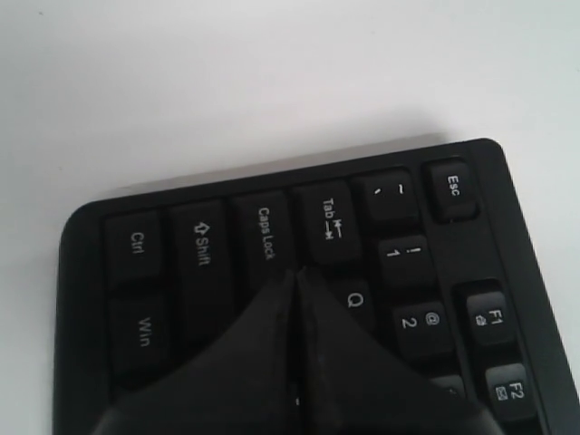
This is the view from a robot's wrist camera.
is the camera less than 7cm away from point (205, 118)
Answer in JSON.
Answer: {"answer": false}
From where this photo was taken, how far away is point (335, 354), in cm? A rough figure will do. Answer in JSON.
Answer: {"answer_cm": 7}
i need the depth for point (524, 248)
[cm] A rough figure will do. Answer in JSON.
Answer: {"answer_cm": 13}
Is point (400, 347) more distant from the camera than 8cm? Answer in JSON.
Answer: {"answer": true}
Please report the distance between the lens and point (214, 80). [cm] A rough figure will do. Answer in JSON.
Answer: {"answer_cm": 17}
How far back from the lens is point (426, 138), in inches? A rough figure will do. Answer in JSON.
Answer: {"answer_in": 6}
